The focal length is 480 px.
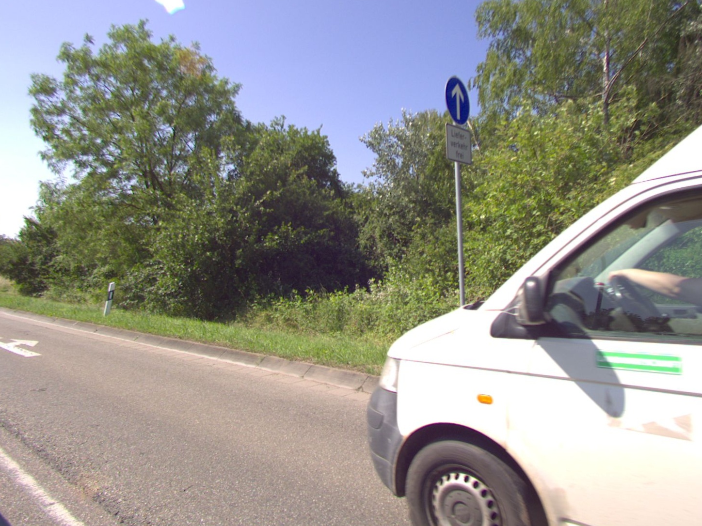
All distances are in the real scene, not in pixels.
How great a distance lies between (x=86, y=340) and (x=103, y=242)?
335 inches

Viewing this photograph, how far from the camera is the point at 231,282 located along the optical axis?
1453 centimetres

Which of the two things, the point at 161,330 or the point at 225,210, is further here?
the point at 225,210

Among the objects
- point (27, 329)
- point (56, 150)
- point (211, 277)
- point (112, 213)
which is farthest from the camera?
point (112, 213)

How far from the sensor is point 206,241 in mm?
13721

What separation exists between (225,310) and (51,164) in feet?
27.0

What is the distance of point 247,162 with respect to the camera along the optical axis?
15.2 meters

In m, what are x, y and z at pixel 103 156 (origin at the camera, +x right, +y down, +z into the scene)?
(-8.28, -3.46, 16.13)

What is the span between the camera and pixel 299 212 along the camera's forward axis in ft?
64.5

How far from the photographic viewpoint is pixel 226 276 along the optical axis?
14.5m

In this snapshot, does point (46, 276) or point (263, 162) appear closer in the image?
point (263, 162)

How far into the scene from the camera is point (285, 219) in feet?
59.1

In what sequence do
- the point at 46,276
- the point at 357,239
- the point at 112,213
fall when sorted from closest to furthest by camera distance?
1. the point at 112,213
2. the point at 357,239
3. the point at 46,276

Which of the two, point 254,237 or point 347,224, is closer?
point 254,237

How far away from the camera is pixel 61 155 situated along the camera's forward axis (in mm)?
16214

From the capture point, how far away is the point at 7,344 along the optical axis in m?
9.60

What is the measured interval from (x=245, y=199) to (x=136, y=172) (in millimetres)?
5142

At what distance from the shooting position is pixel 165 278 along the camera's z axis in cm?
1641

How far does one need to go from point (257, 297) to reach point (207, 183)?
4305 mm

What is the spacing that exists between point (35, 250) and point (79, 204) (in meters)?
15.5

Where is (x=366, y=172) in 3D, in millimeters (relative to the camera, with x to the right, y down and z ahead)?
(636, -3767, 20587)

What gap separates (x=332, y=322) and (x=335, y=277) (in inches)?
354

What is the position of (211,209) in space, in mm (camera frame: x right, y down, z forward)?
(-4142, -1535, 14223)
